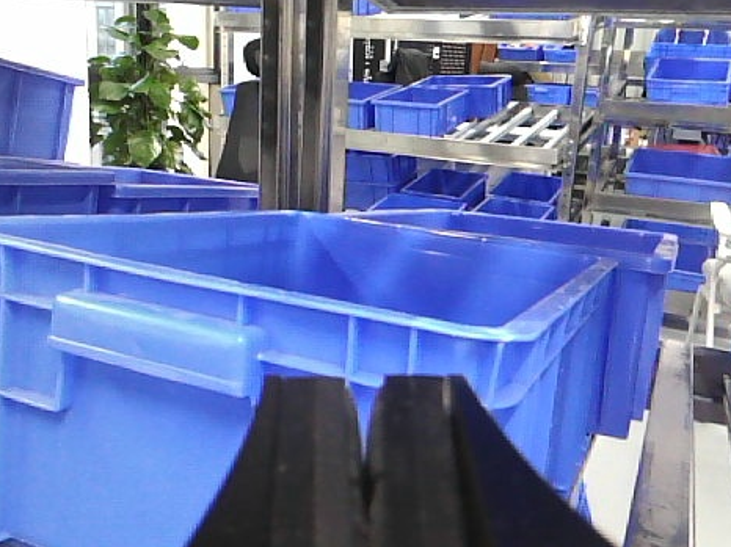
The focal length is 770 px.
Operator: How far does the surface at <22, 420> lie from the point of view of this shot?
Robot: 399mm
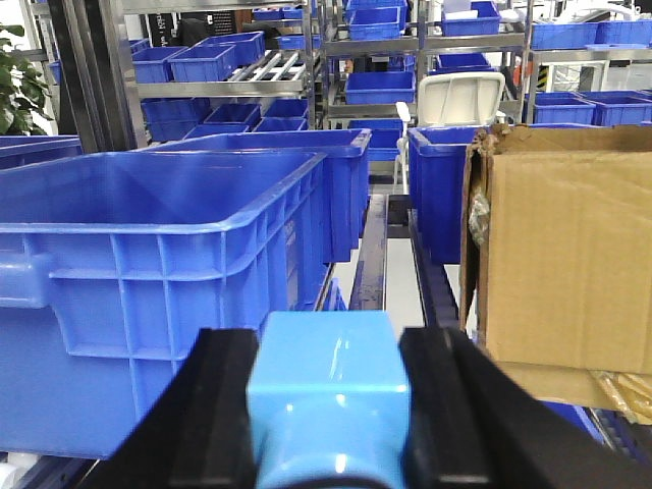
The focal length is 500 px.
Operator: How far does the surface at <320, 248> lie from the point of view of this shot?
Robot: 678mm
